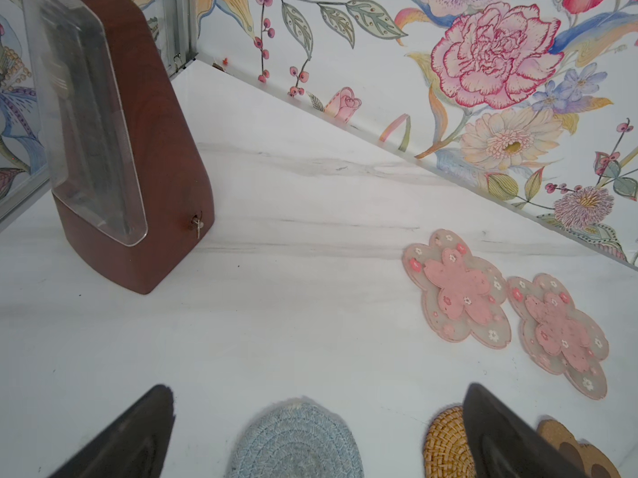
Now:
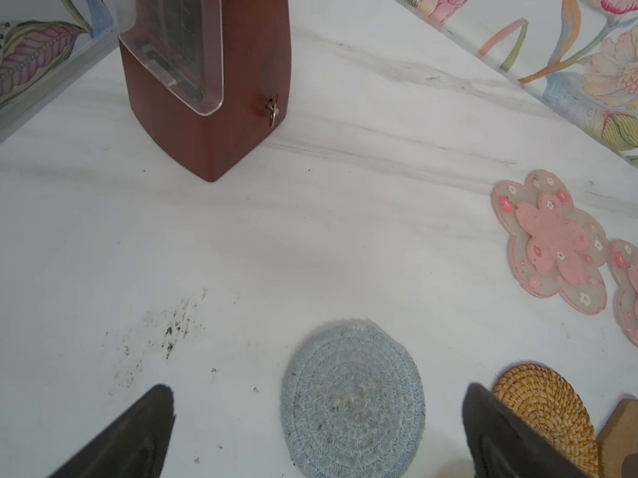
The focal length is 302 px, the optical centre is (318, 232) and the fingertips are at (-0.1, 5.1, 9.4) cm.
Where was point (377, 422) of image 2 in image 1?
out of view
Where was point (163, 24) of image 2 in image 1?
[90, 178]
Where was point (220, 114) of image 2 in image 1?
[146, 240]
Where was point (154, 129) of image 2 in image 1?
[89, 257]
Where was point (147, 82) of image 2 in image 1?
[79, 223]
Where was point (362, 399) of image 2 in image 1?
out of view
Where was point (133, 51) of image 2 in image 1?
[65, 201]
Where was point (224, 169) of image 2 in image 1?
[157, 280]
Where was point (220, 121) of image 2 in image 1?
[148, 245]
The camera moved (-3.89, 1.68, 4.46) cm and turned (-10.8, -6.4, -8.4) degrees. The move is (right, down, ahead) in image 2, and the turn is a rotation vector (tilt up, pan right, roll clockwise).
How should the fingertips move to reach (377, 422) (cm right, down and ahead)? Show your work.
In image 1: out of view, so can't triangulate
Depth ≈ 22.1 cm
Right of the camera ≈ 4.4 cm
Down from the camera ≈ 13.1 cm
Offset = (right, down, depth) − fingertips = (4.4, 13.1, 22.1) − (-0.1, 5.1, 9.4) = (4.5, 8.0, 12.7) cm
Would the fingertips close on that exact spot? no
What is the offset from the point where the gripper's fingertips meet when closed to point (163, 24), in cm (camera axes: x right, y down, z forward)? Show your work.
In image 1: (90, 178)
Lens distortion: small, but non-square pixels can throw off triangulation
Depth ≈ 17.0 cm
Right of the camera ≈ -8.8 cm
Down from the camera ≈ -11.0 cm
Offset = (right, down, depth) − fingertips = (-8.8, -11.0, 17.0) − (-0.1, 5.1, 9.4) = (-8.7, -16.1, 7.6) cm
Would the fingertips close on that exact spot? no
